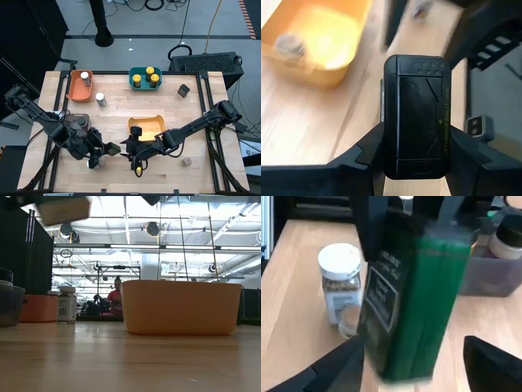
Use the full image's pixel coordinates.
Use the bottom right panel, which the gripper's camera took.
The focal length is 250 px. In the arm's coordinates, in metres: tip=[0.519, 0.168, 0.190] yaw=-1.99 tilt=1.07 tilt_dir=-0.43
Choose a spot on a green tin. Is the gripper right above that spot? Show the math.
Green tin: pixel (412, 301)
Going straight down, the gripper lands at: (414, 346)
Gap right in the image: about -0.002 m
Gap up in the image: about 0.010 m
Image right, in the arm's axes = (cos(yaw), sin(yaw)) = (cos(-1.99), sin(-1.99)) = (-0.407, -0.913)
Image up, in the arm's axes = (-sin(yaw), cos(yaw)) = (0.913, -0.407)
Move = gap right * image right + gap up * image up = -0.002 * (-0.407, -0.913) + 0.010 * (0.913, -0.407) = (0.010, -0.002) m
Target = tip + move = (0.519, 0.168) + (0.010, -0.002) = (0.529, 0.166) m
Length of the move = sqrt(0.010^2 + (-0.002)^2) = 0.010 m
Lined up (within 0.02 m)? 0.010 < 0.02, so yes
